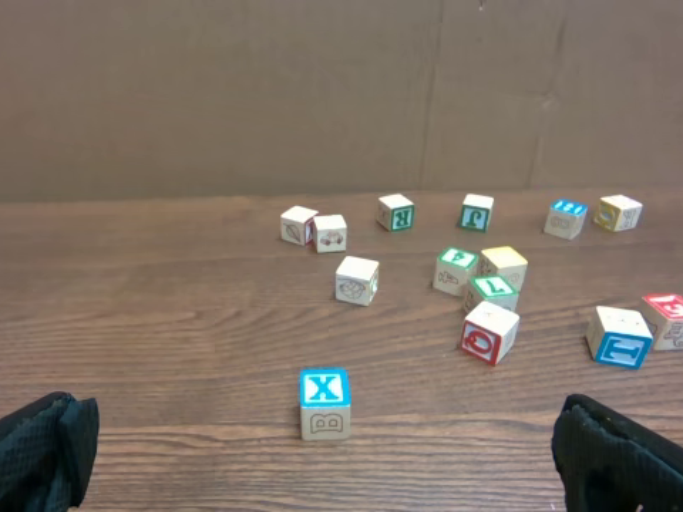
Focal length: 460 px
Query: Say the depth of point (262,317). No need to be exact. Tell me briefly.
Result: Maybe 38 centimeters.
Query: Depth to point (355,336), please. No need to be exact. Tell me briefly.
Result: 37 centimeters, roughly.
Query: Which one is farther, camera-wise: point (90,354) or point (554,97)? Tell me briefly.
Result: I think point (554,97).
Query: Could you tell me how far apart point (554,97) and point (355,336) really are? No need to be exact. Tell me briefly.
Result: I'd say 42 centimeters.
Query: 60 centimeters: is point (134,369) farther than that from the camera? Return a boolean.
Result: false
Query: I want to know how far point (399,346) is from the camera. No need to be exact. Tell me briefly.
Result: Estimated at 36 centimeters.
Query: How far is point (404,364) from where the picture was taken? No need to be exact. Tell me briefly.
Result: It's about 34 centimeters away.
